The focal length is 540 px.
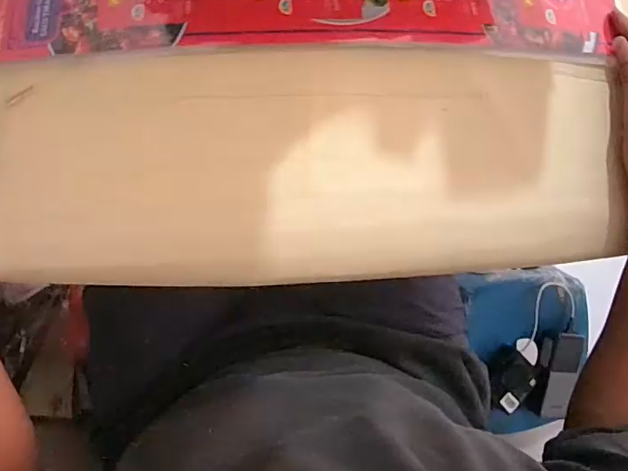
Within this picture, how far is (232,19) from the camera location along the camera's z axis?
34.8cm

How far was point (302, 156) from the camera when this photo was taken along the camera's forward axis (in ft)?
1.18

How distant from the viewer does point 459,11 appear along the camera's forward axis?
0.37m

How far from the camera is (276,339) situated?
19.87 inches

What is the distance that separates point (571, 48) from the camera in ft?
1.24

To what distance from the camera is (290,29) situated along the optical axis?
1.161 ft

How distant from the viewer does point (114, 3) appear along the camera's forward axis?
339 millimetres
